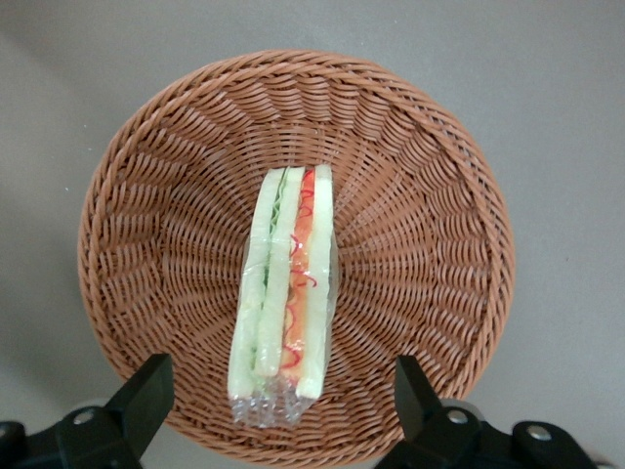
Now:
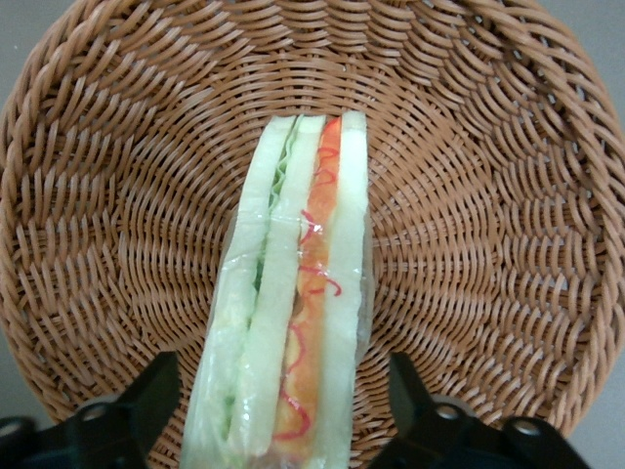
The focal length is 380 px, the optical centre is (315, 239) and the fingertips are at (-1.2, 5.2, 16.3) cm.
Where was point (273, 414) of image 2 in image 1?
[279, 354]
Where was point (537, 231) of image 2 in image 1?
[455, 237]
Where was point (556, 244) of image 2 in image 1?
[466, 246]
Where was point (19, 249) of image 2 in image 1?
[101, 268]
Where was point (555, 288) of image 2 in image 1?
[468, 276]
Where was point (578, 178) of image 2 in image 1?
[470, 203]
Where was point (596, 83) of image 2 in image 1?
[473, 146]
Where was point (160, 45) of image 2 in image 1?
[192, 127]
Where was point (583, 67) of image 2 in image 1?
[465, 138]
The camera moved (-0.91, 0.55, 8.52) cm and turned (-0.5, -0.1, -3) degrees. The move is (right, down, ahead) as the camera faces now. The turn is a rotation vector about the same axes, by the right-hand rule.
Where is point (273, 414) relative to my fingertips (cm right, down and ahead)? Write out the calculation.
Same point in image 1: (279, 354)
Lens distortion: small
With the camera's turn undone = (279, 354) rotated by (0.5, 0.1, 3) degrees = (274, 348)
Shift in y = 348 - 414 = -66 px
Pixels from centre = 348 - 239 = 109 px
Depth = (focal length · move down - pixels from centre · move ahead) / shift = (380 · 0.55 - 109 · 8.52) / (-66) = (209 - 928.68) / (-66) = -719.68 / (-66) = 10.9 cm
Right of the camera = (x - centre x) · depth / focal length = (273 - 315) · 10.9 / 380 = -1.2 cm
Down from the camera = (y - centre y) · depth / focal length = (414 - 239) · 10.9 / 380 = 5.0 cm
Offset = (right, down, depth) - fingertips = (-1.2, 5.0, 10.9) - (-1.2, 5.2, 16.3) = (0.0, -0.2, -5.4) cm
Between the fingers? no
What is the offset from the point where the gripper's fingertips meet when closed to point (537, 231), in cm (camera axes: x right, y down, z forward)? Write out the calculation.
Same point in image 1: (455, 237)
Lens distortion: small
With the camera's turn undone = (455, 237) rotated by (0.5, 0.1, 3) degrees = (456, 241)
Shift in x = 456 - 537 = -81 px
Pixels from centre = 456 - 315 = 141 px
Depth = (focal length · move right - pixels from centre · move ahead) / shift = (380 · (-0.91) - 141 · 8.52) / (-81) = (-345.8 - 1201.32) / (-81) = -1547.12 / (-81) = 19.1 cm
Right of the camera = (x - centre x) · depth / focal length = (537 - 315) · 19.1 / 380 = 11.2 cm
Down from the camera = (y - centre y) · depth / focal length = (231 - 239) · 19.1 / 380 = -0.4 cm
Offset = (right, down, depth) - fingertips = (11.2, -0.4, 19.1) - (-1.2, 5.2, 16.3) = (12.4, -5.6, 2.8) cm
Between the fingers? no
